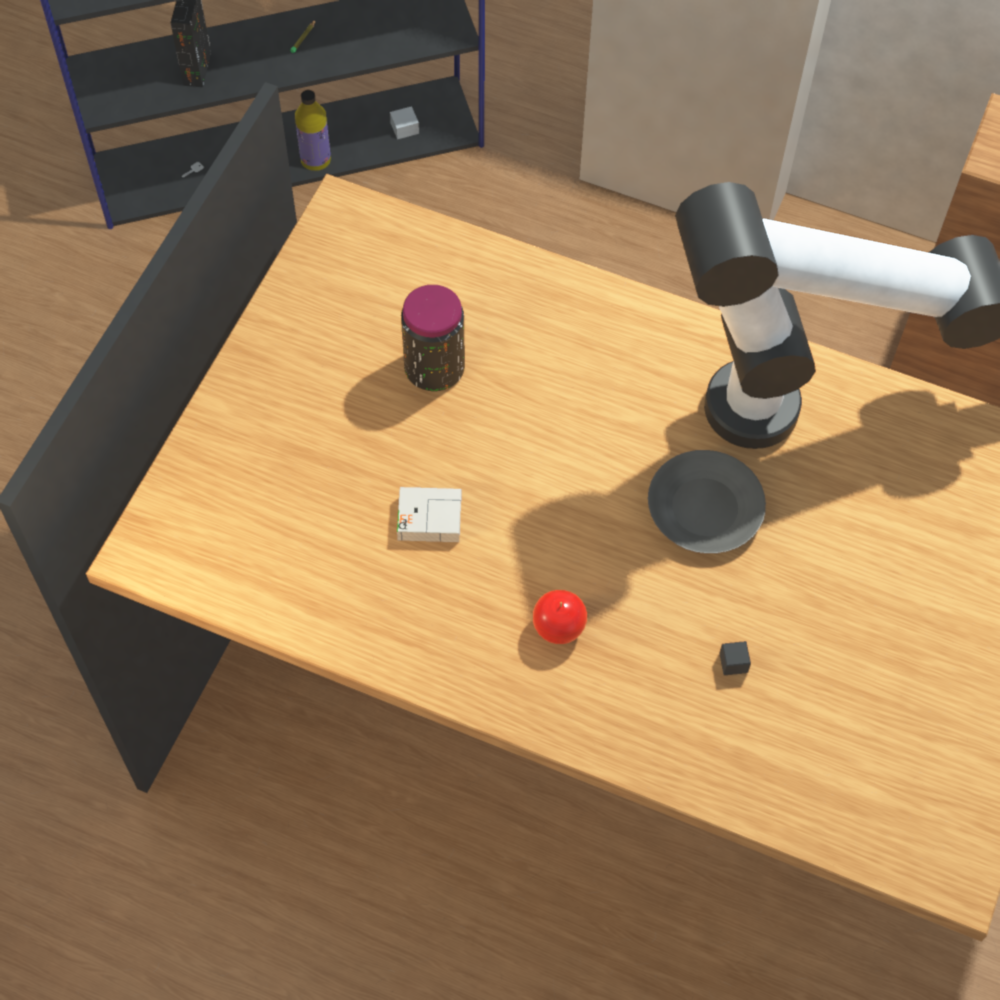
The plate seen at [706, 501] lies at roughly 242 cm from the camera.
The cube seen at [735, 658] sits 228 cm from the camera.
Seen from the camera, the point at [779, 378] lies at a depth of 233 cm.
The jar seen at [433, 337] has a depth from the camera of 239 cm.
